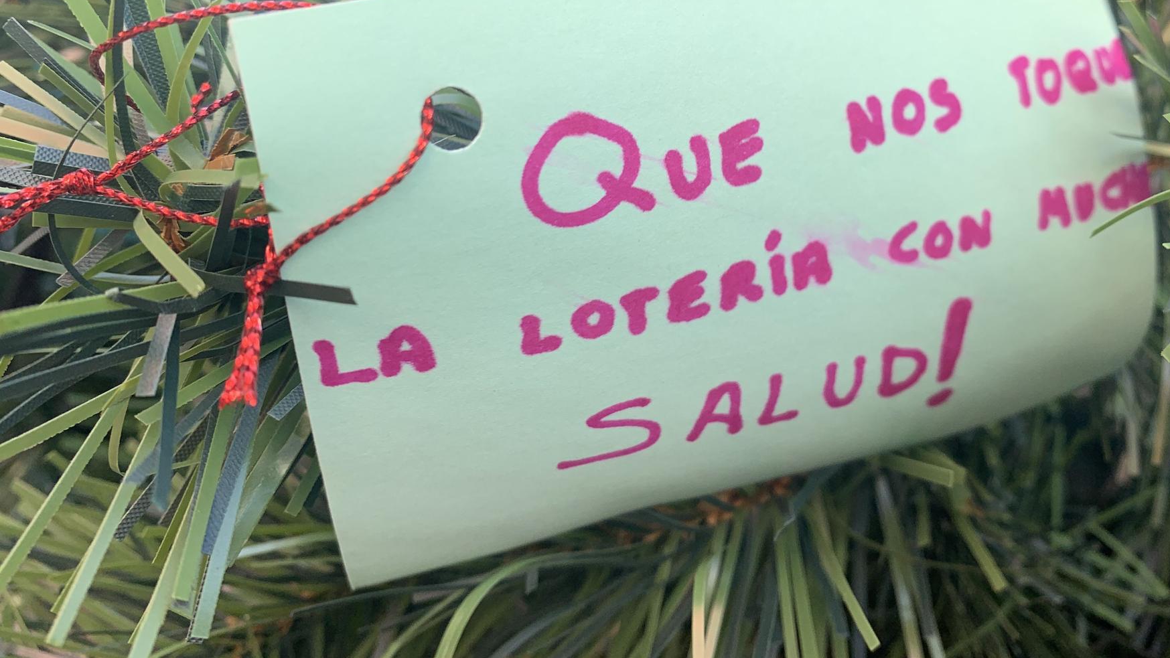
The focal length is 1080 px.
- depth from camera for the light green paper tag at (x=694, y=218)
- 4.4 inches
